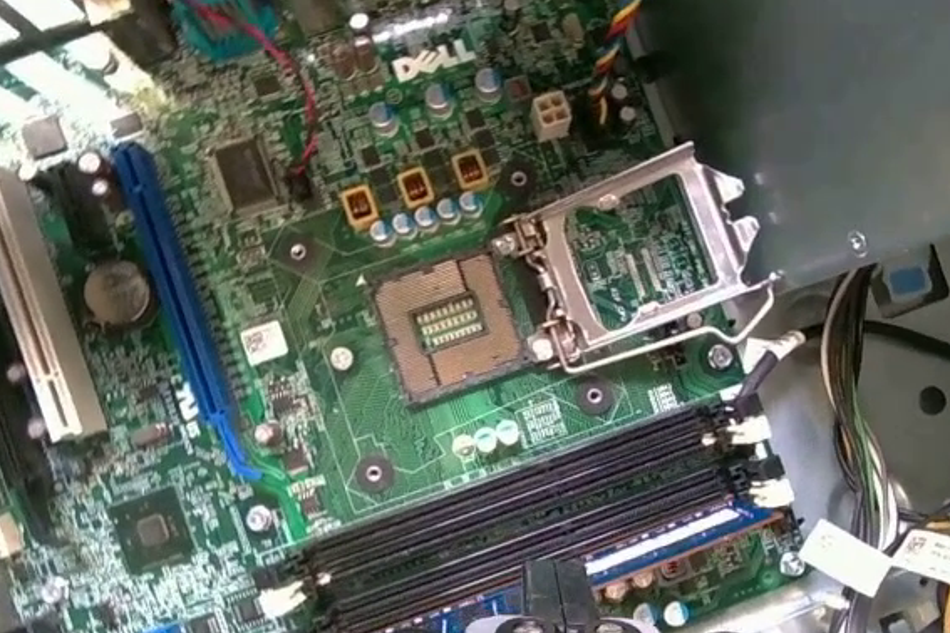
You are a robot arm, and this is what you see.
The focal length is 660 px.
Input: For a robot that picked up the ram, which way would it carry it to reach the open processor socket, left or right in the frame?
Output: left
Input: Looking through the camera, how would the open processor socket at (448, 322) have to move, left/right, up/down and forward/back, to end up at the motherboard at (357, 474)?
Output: left 2.9 centimeters, down 4.9 centimeters, back 0.2 centimeters
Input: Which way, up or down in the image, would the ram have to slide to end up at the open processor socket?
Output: up
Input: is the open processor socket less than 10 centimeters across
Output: yes
